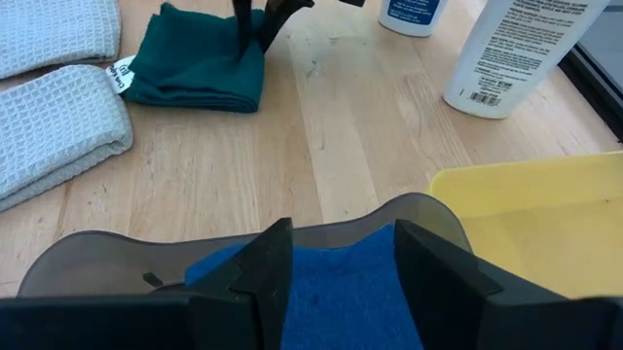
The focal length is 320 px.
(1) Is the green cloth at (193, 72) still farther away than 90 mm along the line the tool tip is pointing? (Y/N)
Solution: Y
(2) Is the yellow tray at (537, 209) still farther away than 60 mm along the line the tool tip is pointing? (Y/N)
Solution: Y
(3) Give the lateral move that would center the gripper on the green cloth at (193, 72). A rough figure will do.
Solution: 5 in left
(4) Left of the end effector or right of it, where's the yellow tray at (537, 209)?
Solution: Right
